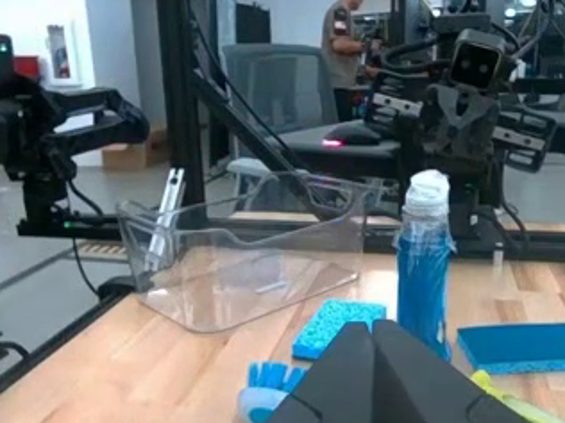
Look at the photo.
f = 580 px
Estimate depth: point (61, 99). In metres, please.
Approximately 0.811 m.
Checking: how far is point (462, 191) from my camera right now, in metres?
Approximately 0.725 m.
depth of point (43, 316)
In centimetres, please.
Approximately 257.4 cm.
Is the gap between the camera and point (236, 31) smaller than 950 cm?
Yes.
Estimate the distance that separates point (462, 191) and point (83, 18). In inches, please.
Approximately 203.8 in.
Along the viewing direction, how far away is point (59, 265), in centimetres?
Approximately 322.7 cm.
